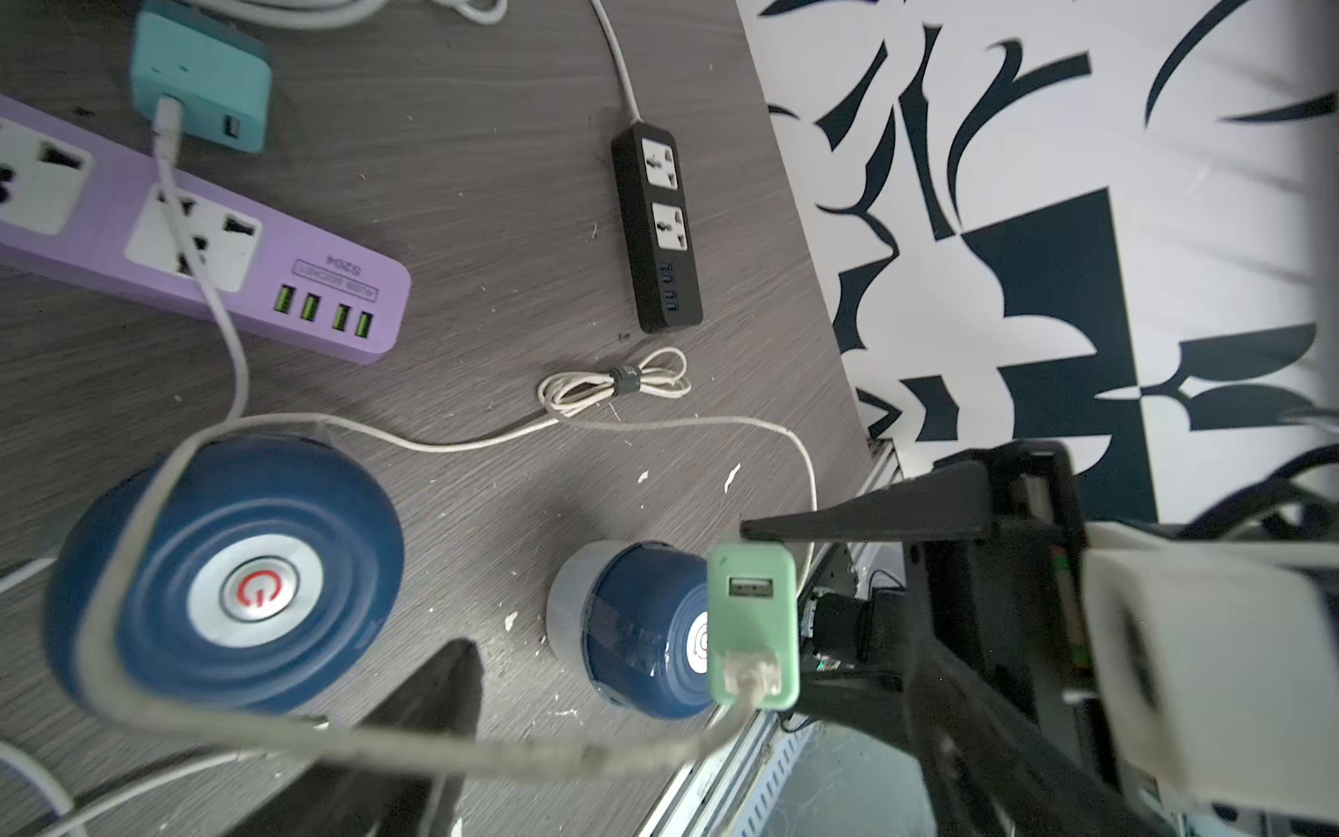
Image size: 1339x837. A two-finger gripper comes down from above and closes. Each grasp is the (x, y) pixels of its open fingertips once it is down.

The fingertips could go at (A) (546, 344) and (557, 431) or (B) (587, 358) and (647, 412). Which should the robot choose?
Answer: B

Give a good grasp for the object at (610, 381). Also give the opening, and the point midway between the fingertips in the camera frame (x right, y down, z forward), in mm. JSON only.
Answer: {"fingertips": [[620, 354], [628, 407]], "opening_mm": 41, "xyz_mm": [-46, -17, 378]}

